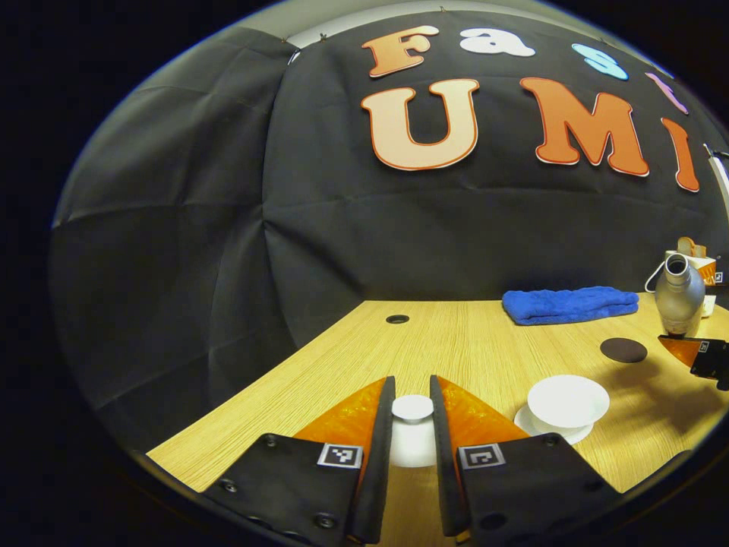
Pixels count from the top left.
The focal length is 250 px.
- I want to know how far the wooden table at x=452, y=349 is from the camera.
[a] 371 millimeters
[b] 197 millimeters
- a
- How far away does the point at x=408, y=428 sit from the point where this was shot?
[a] 173 millimeters
[b] 91 millimeters
- b
- Tell me which of the folded blue towel at x=570, y=304 and the point at x=346, y=301 is more distant from the lens.
[a] the point at x=346, y=301
[b] the folded blue towel at x=570, y=304
- a
- Looking at this photo, what's the depth of the point at x=389, y=384?
[a] 128 millimeters
[b] 189 millimeters
- a
- What depth would a depth sensor at the camera report for the white lid at x=412, y=409?
[a] 208 millimeters
[b] 24 millimeters
[c] 49 millimeters
[d] 101 millimeters
- d
- What's the additional depth of the point at x=263, y=157 compared with the point at x=461, y=181?
[a] 252 millimeters
[b] 529 millimeters
[c] 120 millimeters
[d] 1111 millimeters
- c
- How much distance separates the camera from the point at x=363, y=437?
[a] 49 millimeters
[b] 77 millimeters
[c] 31 millimeters
[d] 122 millimeters
- b
